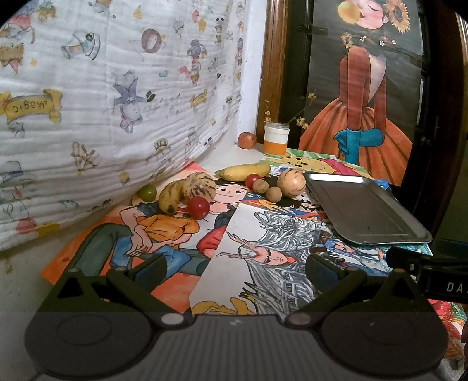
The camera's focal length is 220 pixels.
Prompt: the printed quilt seen at (102, 103) or the empty metal tray seen at (366, 211) nearer to camera
Response: printed quilt

Prompt: the apple seen at (247, 140) or the spotted banana seen at (171, 196) nearer to camera
Response: spotted banana

Prompt: the yellow banana seen at (243, 171) or the painted poster seen at (366, 88) nearer to camera
Response: yellow banana

Prompt: Q: distance between the printed quilt seen at (102, 103) and the painted poster seen at (366, 88)? Measure in metres. Number only.
Response: 1.026

